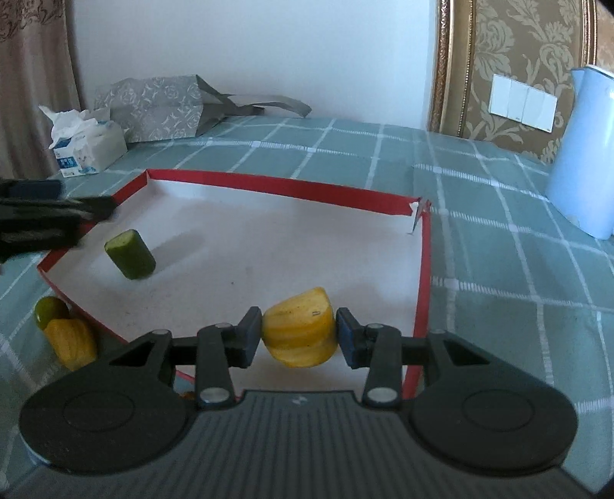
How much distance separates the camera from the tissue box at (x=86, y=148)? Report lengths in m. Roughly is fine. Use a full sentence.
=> The tissue box at (x=86, y=148) sits 0.38 m from the camera.
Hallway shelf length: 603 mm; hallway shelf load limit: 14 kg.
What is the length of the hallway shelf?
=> 603 mm
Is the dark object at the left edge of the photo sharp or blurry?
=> The dark object at the left edge is blurry.
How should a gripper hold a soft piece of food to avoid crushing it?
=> Gently, with light pressure.
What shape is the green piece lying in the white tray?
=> It is a short, stubby cylinder.
